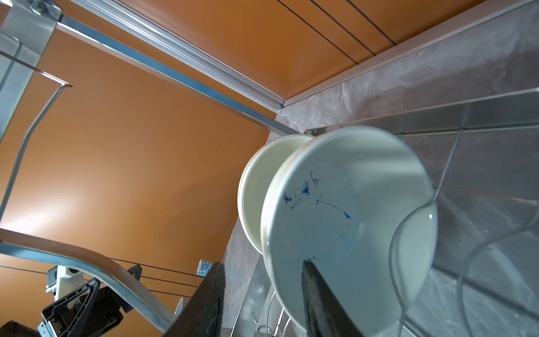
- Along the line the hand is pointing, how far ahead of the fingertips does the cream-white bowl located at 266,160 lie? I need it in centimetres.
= 9.0
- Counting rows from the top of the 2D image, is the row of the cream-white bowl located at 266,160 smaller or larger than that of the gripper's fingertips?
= Smaller
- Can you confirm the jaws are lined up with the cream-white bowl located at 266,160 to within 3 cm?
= Yes
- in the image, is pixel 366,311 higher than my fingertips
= No
